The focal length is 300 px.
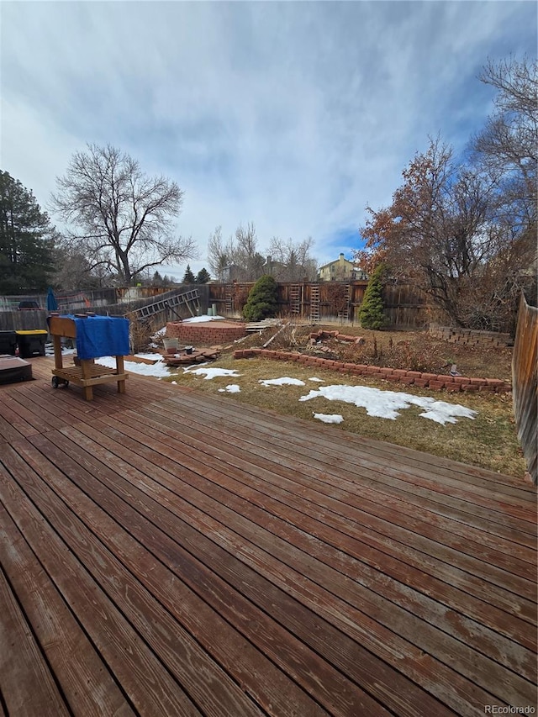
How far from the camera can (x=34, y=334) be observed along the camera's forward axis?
6.39 meters

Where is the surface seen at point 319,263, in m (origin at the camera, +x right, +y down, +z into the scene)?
(5.81, -10.85, 34.06)

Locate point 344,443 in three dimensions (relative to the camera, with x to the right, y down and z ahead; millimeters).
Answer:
(690, 778, 2732)

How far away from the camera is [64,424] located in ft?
9.91

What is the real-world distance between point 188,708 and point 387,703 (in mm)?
631

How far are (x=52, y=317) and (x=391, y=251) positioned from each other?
8.99 metres

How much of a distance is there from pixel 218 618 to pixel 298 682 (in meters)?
0.37

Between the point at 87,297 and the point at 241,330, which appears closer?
the point at 241,330

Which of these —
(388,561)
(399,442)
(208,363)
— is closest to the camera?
(388,561)

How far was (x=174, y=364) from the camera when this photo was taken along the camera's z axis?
244 inches

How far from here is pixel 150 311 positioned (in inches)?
486

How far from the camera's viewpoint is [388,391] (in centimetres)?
428

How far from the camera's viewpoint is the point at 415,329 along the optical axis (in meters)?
9.93

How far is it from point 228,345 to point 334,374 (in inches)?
153

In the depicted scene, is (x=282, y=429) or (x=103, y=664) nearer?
(x=103, y=664)

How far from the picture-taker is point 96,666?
1.04 meters

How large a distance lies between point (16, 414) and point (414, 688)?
13.1ft

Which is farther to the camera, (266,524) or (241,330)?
(241,330)

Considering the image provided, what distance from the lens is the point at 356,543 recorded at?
5.23ft

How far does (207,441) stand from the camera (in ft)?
8.88

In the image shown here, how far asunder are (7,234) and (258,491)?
24.8 meters

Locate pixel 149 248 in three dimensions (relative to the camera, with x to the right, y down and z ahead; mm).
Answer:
(-8619, -7924, 21453)

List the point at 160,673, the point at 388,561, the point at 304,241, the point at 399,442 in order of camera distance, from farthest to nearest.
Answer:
the point at 304,241 → the point at 399,442 → the point at 388,561 → the point at 160,673
